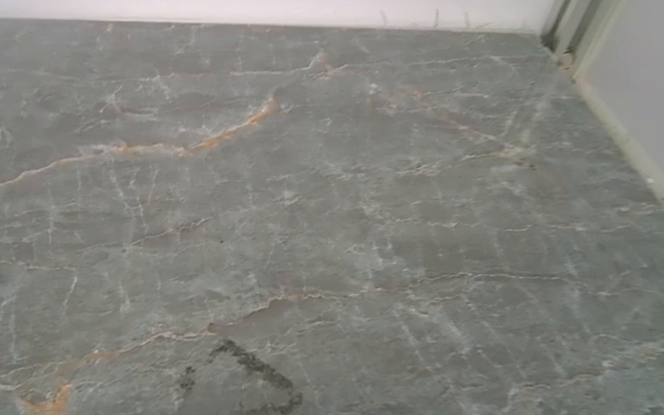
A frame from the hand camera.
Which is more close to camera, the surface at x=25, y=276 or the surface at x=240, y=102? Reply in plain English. The surface at x=25, y=276.
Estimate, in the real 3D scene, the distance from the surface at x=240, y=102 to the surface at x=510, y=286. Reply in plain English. The distance is about 191 mm.
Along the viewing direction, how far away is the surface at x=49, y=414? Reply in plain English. Somewhere near 160 mm.
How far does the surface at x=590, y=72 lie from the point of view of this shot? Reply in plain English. Looks like 456 mm.
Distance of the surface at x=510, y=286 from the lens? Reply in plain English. The camera is 240 mm from the surface at x=510, y=286.
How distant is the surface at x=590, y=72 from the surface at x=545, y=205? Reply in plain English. 224 mm
